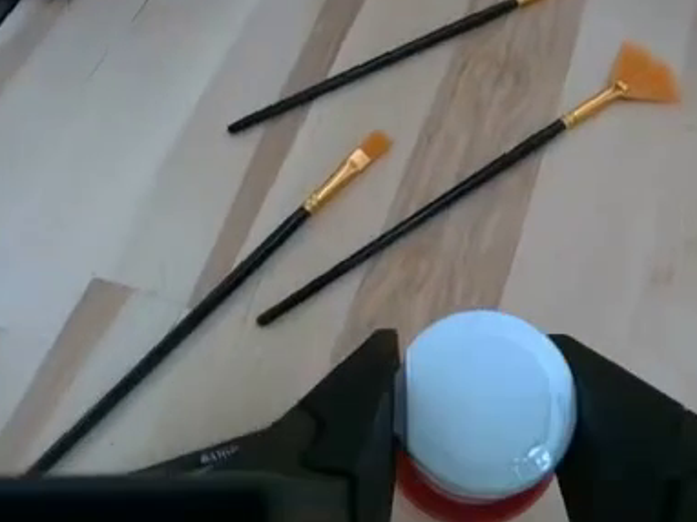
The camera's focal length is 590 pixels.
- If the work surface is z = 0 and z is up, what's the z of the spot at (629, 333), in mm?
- About 0 mm
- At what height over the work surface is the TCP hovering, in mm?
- About 78 mm
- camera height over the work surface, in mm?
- About 185 mm
